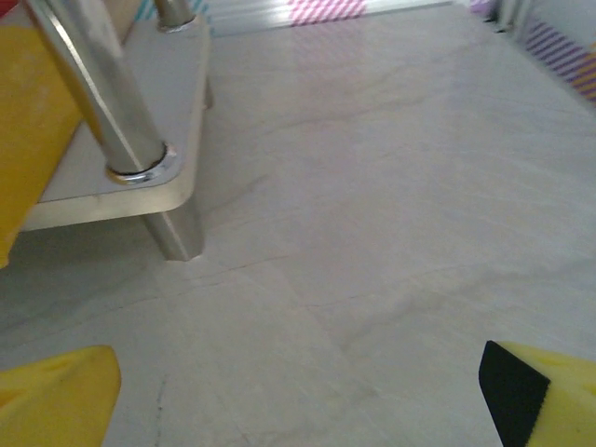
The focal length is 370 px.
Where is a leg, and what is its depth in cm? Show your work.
Pixel: (177, 228)
Opposite edges: (156, 241), (200, 224)
Size in pixels = sqrt((200 - 156)**2 + (241 - 224)**2) = 47 px
Real size ~ 2.5 cm
Depth = focal length * real size / size in pixels = 370 * 2.5 / 47 = 19.7 cm
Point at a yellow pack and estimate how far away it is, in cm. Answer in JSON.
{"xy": [28, 121], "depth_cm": 15.6}
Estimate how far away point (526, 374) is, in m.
0.075
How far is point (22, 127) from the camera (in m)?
0.153
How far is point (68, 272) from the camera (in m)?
0.208
